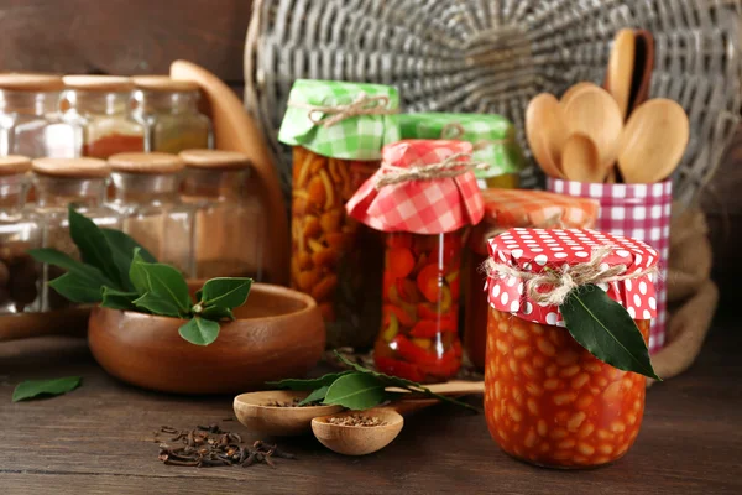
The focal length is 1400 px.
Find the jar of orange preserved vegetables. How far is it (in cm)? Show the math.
Position in the image: (323, 193)
Edge pixels: (335, 82), (340, 344)
Span in the image = sqrt((340 - 335)^2 + (344 - 82)^2) = 262 px
Actual span: about 17.9 cm
Distance from the camera = focal length * actual span / span in the image = 1400 * 17.9 / 262 = 95.6 cm
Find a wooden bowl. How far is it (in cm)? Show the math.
Position in the image: (217, 364)
Edge pixels: (93, 354), (323, 337)
Span in the image = sqrt((323 - 93)^2 + (354 - 337)^2) = 231 px
Actual span: about 14.1 cm
Distance from the camera = focal length * actual span / span in the image = 1400 * 14.1 / 231 = 85.5 cm
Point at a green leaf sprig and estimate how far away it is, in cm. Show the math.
Position in the image: (140, 282)
Edge pixels: (31, 250), (234, 317)
Span in the image = sqrt((234 - 31)^2 + (317 - 250)^2) = 214 px
Actual span: about 13.2 cm
Distance from the camera = focal length * actual span / span in the image = 1400 * 13.2 / 214 = 86.4 cm
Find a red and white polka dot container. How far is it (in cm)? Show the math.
Position in the image: (547, 355)
Edge pixels: (559, 467), (562, 229)
Span in the image = sqrt((562 - 559)^2 + (467 - 229)^2) = 238 px
Actual span: about 12.8 cm
Distance from the camera = focal length * actual span / span in the image = 1400 * 12.8 / 238 = 75.3 cm
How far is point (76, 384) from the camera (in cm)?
88.4
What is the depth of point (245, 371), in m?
0.851
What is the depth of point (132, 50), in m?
1.132
